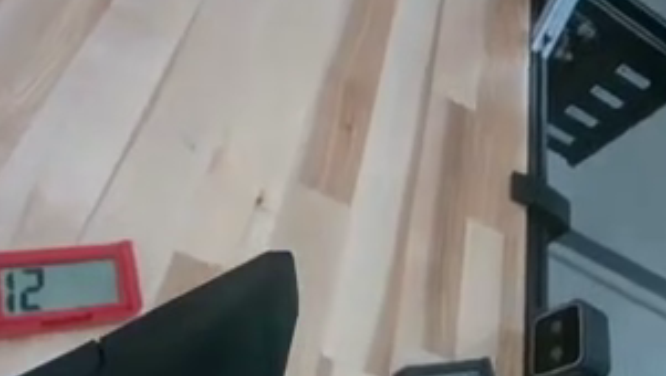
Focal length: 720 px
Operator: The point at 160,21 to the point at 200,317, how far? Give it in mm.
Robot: 408 mm.
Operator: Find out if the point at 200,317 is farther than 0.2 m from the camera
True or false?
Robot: False.
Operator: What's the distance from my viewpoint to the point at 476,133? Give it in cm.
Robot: 56.2 cm.
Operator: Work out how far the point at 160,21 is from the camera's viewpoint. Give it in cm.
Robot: 46.6 cm.
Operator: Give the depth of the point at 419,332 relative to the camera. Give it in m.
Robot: 0.443 m.
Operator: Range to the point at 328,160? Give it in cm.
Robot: 47.6 cm.
